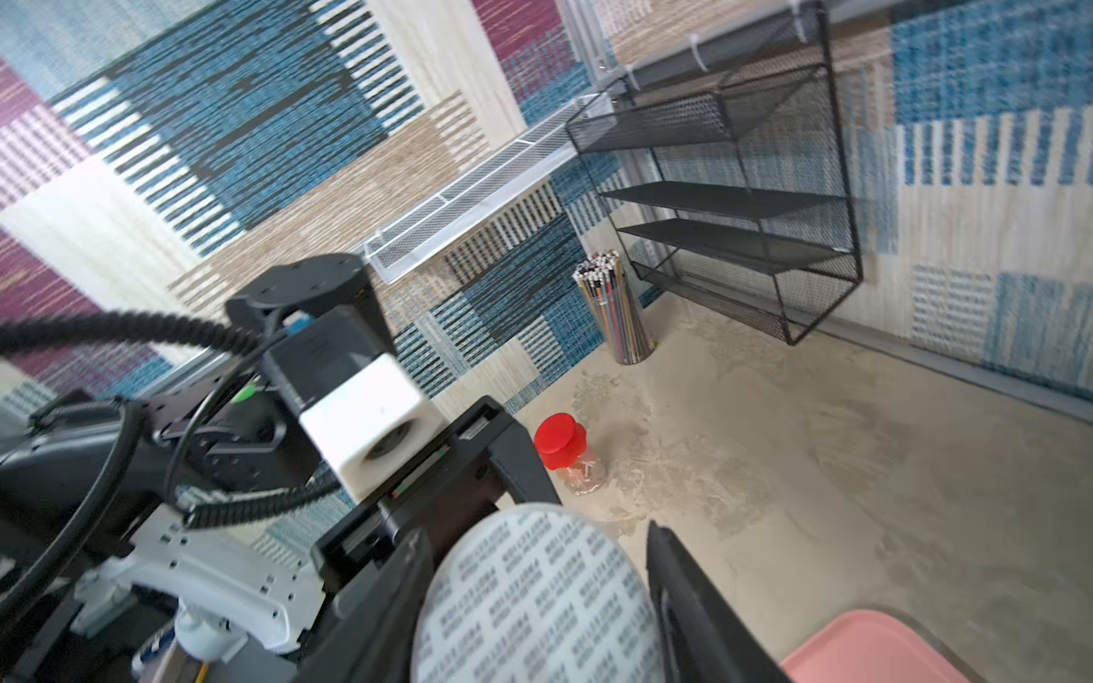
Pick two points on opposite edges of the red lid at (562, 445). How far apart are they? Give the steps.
Actual size ~ 6.6 cm
Edge pixels: (541, 424), (576, 458)
Size in pixels = sqrt((576 - 541)**2 + (458 - 424)**2) = 49 px
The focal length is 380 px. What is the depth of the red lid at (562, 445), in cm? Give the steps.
Distance = focal length * actual size / size in pixels = 380 * 6.6 / 49 = 51.2 cm
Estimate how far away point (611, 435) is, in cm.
61.1
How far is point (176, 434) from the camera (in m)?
0.245
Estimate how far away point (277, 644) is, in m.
0.409
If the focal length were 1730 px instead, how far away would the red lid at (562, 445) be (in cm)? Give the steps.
Distance = focal length * actual size / size in pixels = 1730 * 6.6 / 49 = 233.0 cm
